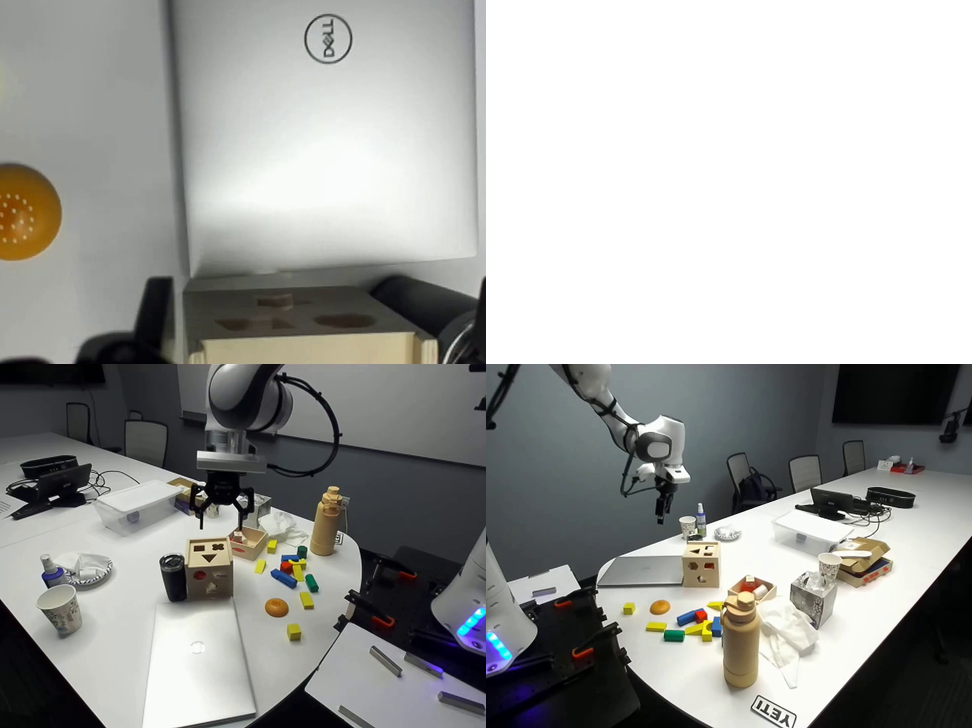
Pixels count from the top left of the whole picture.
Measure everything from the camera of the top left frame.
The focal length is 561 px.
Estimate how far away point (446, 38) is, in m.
0.42
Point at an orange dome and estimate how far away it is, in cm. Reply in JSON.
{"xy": [11, 212], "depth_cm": 39.8}
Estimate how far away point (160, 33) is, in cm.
41.1
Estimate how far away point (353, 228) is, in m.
0.44
